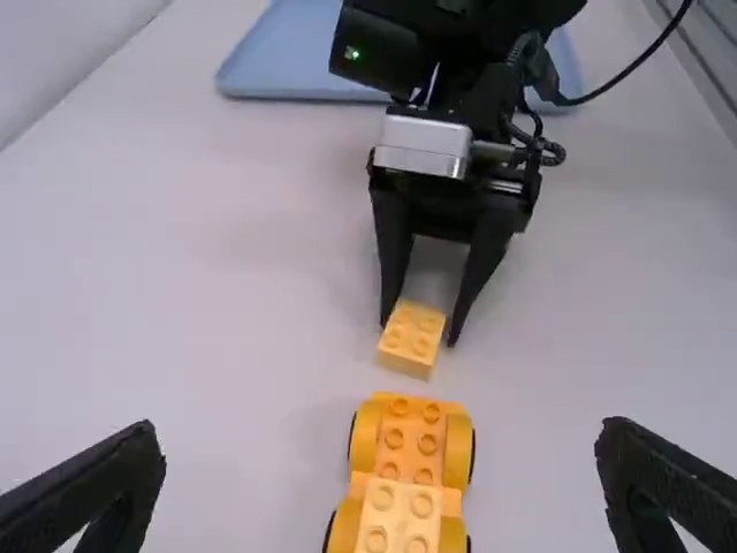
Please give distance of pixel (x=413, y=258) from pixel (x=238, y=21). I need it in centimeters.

48.7

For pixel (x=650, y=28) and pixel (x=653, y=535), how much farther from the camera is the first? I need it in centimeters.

48.3

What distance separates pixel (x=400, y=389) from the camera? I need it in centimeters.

25.6

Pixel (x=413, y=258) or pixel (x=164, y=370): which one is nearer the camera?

pixel (x=164, y=370)

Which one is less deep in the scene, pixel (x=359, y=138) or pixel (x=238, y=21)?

pixel (x=359, y=138)

